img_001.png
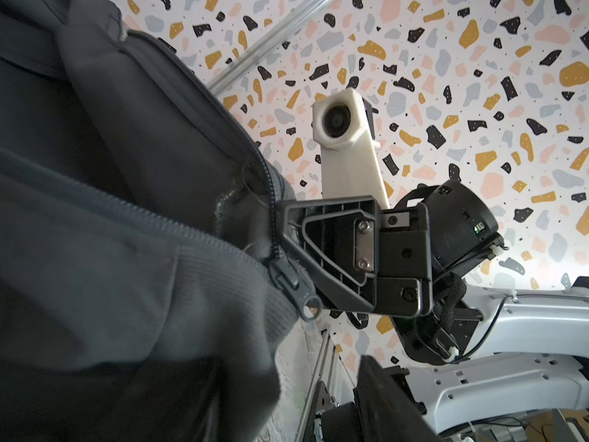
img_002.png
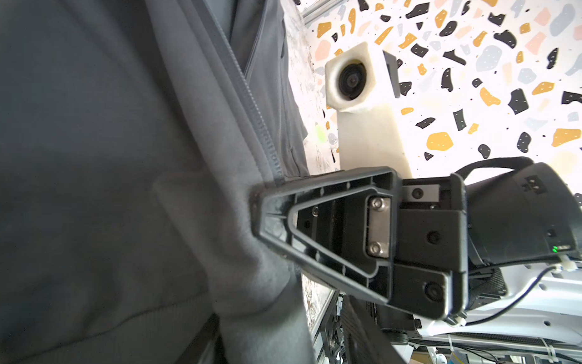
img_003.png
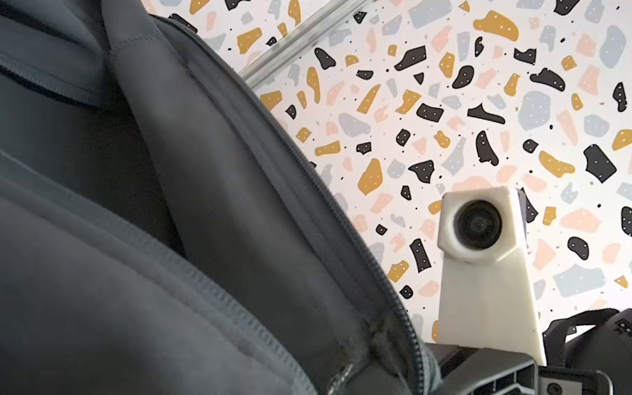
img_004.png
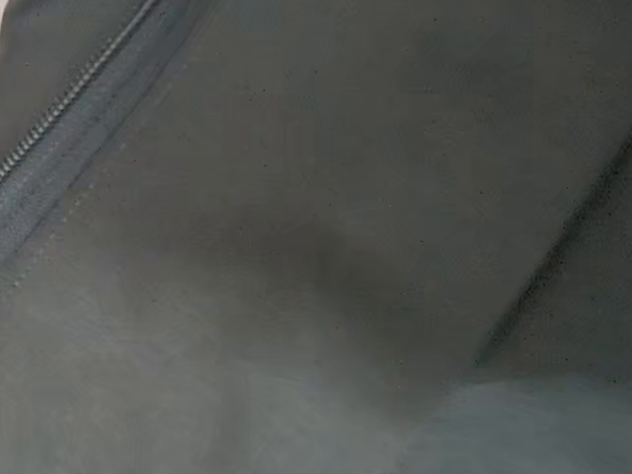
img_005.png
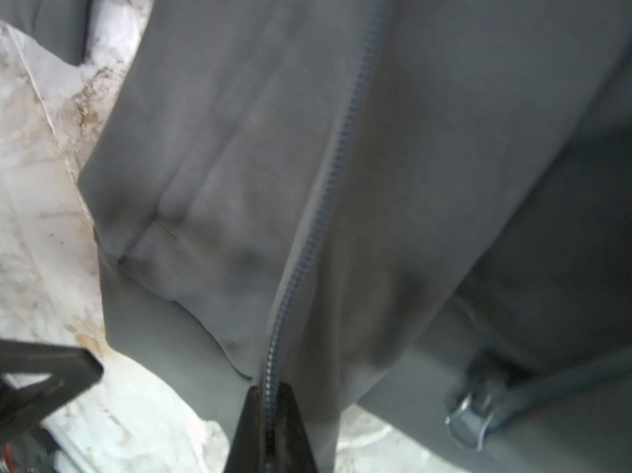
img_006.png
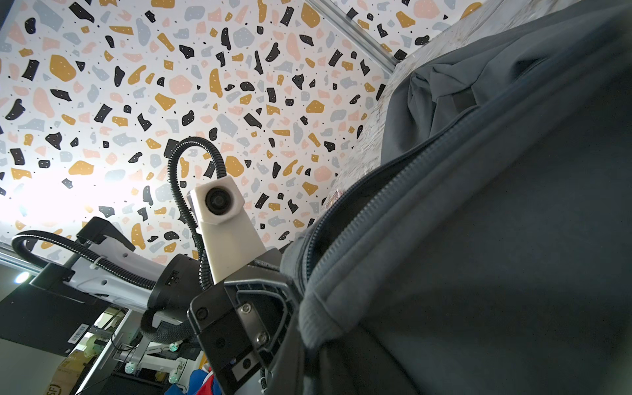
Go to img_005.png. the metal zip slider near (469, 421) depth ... 11 centimetres
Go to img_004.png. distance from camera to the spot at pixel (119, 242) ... 15 centimetres
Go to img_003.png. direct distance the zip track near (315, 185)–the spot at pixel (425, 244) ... 60 centimetres
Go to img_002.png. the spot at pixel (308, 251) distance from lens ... 8 centimetres
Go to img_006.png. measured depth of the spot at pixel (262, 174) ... 73 centimetres
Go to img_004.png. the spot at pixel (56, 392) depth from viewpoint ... 14 centimetres
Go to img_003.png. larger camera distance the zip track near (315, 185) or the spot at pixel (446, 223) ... the spot at pixel (446, 223)
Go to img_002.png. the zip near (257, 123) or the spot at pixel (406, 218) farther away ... the spot at pixel (406, 218)
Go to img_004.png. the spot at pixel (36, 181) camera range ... 14 centimetres
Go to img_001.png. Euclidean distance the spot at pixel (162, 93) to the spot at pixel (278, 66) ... 67 centimetres
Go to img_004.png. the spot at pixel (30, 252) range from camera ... 14 centimetres
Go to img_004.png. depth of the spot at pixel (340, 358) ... 15 centimetres
